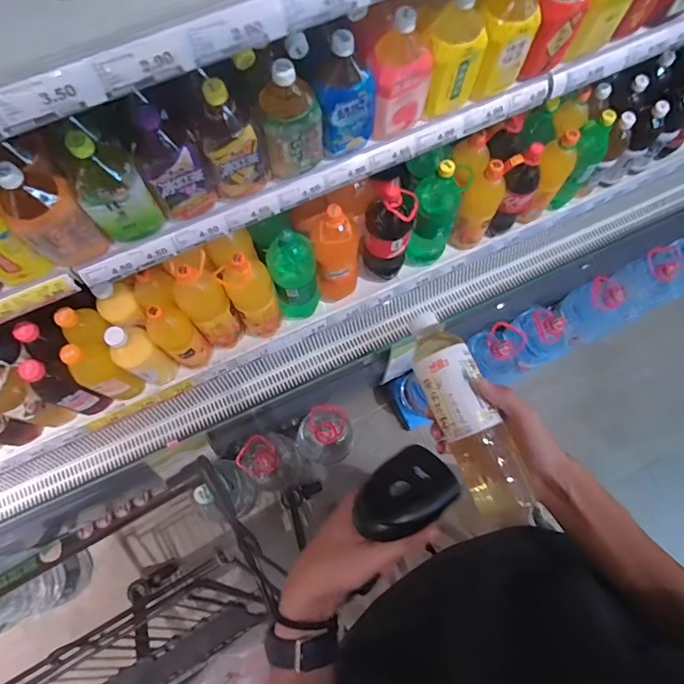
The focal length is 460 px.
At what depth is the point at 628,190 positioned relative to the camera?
4.147 feet

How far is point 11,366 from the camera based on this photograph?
2.869ft

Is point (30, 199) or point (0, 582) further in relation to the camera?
point (30, 199)

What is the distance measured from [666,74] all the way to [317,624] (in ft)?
4.26

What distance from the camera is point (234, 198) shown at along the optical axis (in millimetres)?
791

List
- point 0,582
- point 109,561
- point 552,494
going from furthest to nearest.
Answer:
point 109,561, point 0,582, point 552,494

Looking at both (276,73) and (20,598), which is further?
(20,598)

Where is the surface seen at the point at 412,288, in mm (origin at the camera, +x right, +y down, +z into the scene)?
(180, -133, 1197)

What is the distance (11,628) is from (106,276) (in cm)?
111.7

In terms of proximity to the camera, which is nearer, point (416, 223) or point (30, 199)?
point (30, 199)

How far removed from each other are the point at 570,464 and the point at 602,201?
1040mm

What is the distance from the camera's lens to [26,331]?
0.88m

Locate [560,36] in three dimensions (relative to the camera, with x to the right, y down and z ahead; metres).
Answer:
(0.357, -0.498, 0.784)

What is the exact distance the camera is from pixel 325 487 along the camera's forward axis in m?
1.35

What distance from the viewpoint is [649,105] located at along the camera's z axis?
1.09m

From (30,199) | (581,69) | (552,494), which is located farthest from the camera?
(581,69)

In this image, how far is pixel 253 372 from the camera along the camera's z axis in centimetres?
118.6

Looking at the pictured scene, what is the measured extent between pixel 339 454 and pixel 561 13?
1.13 meters

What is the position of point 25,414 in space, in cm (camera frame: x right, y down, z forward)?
(-65.7, 15.3, 93.6)

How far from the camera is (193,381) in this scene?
1128 mm

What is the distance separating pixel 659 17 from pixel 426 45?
475mm

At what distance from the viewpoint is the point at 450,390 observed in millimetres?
461

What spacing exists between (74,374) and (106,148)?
456mm
